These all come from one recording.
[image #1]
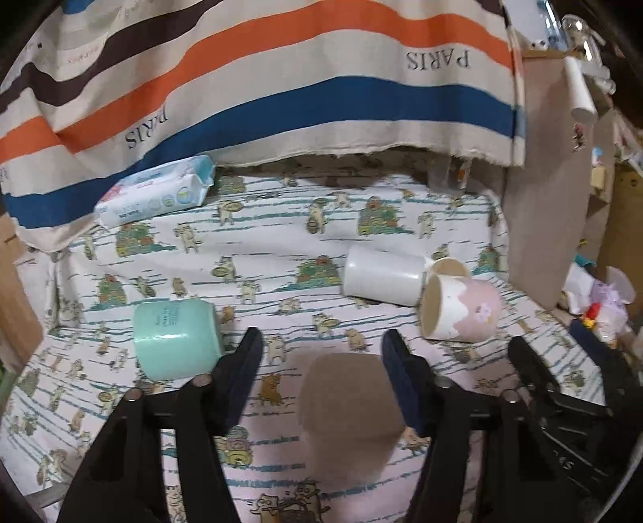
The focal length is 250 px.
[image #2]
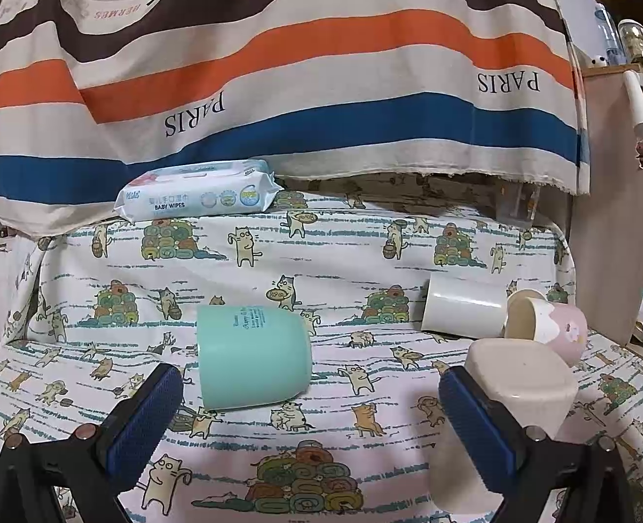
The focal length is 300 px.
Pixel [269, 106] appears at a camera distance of 39 centimetres.
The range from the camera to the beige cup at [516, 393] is 11 centimetres.
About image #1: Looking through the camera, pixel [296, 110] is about 31 centimetres away.
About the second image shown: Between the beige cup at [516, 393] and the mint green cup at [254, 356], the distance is 18 centimetres.
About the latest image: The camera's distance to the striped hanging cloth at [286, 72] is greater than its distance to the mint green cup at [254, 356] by 16 centimetres.
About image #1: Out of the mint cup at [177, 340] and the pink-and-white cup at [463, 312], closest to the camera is the mint cup.
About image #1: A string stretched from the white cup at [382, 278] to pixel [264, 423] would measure 24 centimetres.
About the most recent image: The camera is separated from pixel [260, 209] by 37 centimetres.
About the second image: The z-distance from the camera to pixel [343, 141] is 41 centimetres.
